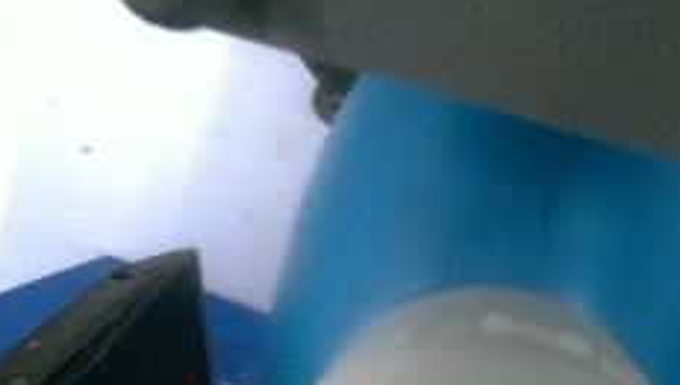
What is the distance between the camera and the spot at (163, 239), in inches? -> Somewhere near 15.3 in.
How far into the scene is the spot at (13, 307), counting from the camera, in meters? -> The spot at (13, 307) sits about 0.305 m away.
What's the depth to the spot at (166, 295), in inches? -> 3.6 in or so.
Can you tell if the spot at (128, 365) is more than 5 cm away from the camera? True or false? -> true
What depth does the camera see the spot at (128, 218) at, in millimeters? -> Close to 391 mm.
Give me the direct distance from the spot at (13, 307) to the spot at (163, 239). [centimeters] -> It's about 9.8 cm.
